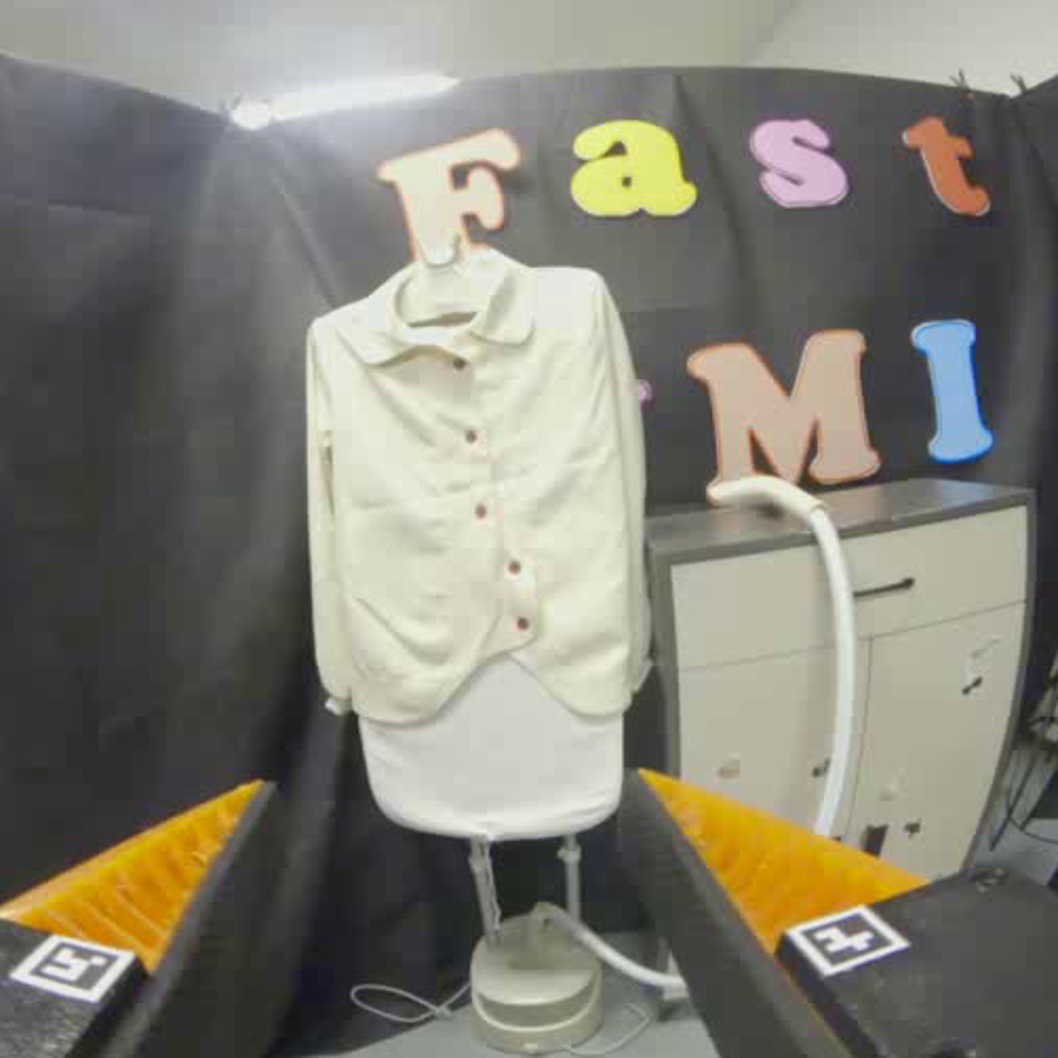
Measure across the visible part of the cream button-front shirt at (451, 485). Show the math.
Physical size: about 41.2 cm
Edges: (308, 490), (642, 479)
Size in the image = sqrt((642 - 308)^2 + (490 - 479)^2) = 334 px
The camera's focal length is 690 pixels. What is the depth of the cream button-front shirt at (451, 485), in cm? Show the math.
Distance from the camera = focal length * physical size / size in the image = 690 * 41.2 / 334 = 85.1 cm
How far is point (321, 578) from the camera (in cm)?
86.1
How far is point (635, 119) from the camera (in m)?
1.061
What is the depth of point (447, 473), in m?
0.823
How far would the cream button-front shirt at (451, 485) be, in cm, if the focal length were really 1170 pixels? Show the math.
Distance from the camera = focal length * physical size / size in the image = 1170 * 41.2 / 334 = 144.3 cm
